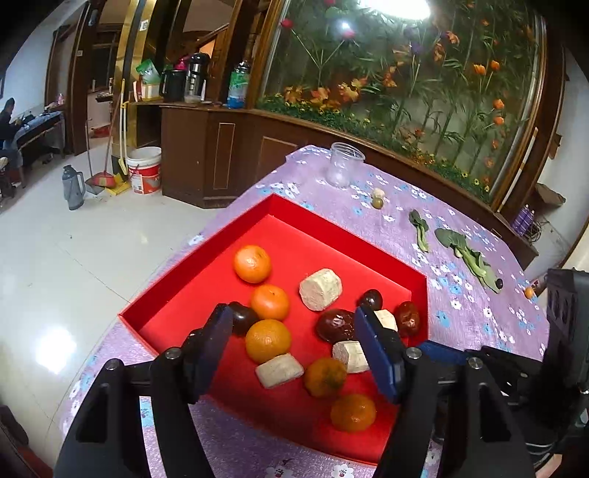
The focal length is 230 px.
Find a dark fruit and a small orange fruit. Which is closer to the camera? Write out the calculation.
Dark fruit: pixel (334, 325), depth ~ 17.6 cm
Small orange fruit: pixel (252, 264), depth ~ 19.9 cm
Depths: 17.6 < 19.9
Closer: dark fruit
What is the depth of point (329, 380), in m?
0.140
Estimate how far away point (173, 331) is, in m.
0.155
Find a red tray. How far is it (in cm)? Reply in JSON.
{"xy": [301, 243], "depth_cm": 28.4}
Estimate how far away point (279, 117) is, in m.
1.182
